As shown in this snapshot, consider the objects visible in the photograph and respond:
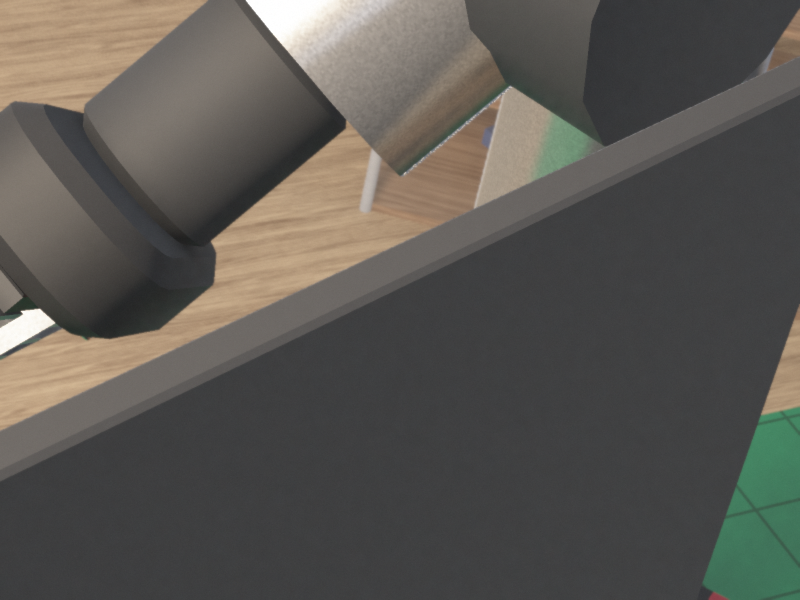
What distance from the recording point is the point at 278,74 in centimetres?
56.1

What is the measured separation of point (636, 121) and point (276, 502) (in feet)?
0.571

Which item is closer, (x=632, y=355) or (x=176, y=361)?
(x=176, y=361)

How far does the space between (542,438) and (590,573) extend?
60mm

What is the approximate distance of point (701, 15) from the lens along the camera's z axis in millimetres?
557

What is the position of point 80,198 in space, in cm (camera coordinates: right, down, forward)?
(-6.4, -2.0, 53.3)

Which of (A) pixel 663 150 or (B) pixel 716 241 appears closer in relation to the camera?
(A) pixel 663 150

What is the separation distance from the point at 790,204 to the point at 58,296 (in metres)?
0.149

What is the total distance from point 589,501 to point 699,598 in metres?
0.554

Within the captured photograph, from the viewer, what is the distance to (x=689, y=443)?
0.523m

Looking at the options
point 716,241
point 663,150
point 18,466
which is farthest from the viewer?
point 716,241

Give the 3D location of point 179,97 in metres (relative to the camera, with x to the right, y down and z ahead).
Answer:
(-0.047, -0.043, 0.563)

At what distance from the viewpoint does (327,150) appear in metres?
2.556

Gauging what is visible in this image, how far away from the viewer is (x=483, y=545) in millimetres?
481

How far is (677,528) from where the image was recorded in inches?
21.39

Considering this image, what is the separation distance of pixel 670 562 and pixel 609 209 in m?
0.131

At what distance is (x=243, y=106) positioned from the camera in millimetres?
561

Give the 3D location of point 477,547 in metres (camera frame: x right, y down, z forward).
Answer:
(0.014, 0.045, 0.480)

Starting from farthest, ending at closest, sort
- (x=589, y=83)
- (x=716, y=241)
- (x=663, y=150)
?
1. (x=589, y=83)
2. (x=716, y=241)
3. (x=663, y=150)

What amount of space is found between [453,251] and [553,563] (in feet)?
0.368

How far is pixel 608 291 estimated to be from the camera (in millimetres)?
459

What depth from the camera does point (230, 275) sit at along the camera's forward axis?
2.382 m
